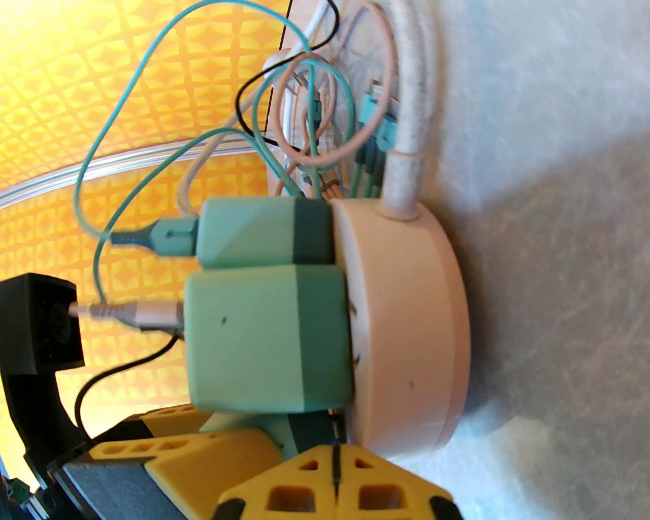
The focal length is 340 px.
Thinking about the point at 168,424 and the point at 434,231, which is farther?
the point at 168,424

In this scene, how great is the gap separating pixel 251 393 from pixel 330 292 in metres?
0.034

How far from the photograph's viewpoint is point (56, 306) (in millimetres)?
113

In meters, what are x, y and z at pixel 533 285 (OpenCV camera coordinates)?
(0.048, 0.001, 0.068)

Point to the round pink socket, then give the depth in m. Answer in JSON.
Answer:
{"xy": [406, 326], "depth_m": 0.080}

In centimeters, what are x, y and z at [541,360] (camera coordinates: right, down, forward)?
(5.1, 1.9, 6.7)

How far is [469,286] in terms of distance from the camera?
9.4 cm

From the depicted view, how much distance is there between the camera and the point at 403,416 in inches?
3.17

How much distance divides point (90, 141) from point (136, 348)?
437 millimetres

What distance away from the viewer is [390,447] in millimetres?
84

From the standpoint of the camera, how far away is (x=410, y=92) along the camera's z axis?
0.086 metres

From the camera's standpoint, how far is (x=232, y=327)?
8.7 cm

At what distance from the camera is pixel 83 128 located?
45.5cm

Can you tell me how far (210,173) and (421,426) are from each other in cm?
68.8

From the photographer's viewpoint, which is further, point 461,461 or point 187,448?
point 461,461

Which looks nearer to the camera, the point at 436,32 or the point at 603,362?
the point at 603,362

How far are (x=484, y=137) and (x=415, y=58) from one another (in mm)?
35

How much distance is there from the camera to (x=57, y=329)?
11.0 centimetres
